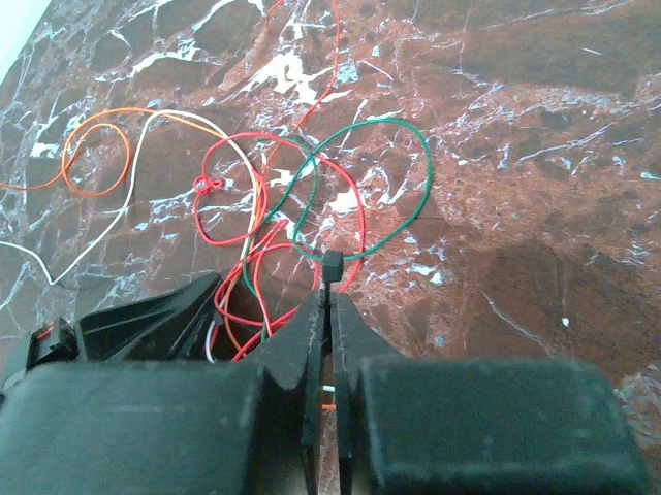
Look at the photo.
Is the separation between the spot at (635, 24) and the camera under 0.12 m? No.
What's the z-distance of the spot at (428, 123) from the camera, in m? Around 0.23 m.
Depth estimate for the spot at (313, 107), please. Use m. It's about 0.27 m away.
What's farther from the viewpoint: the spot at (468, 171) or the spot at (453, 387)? The spot at (468, 171) lies farther out.
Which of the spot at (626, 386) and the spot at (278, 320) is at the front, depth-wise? The spot at (626, 386) is closer to the camera.
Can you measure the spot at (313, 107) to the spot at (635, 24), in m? ~0.18 m
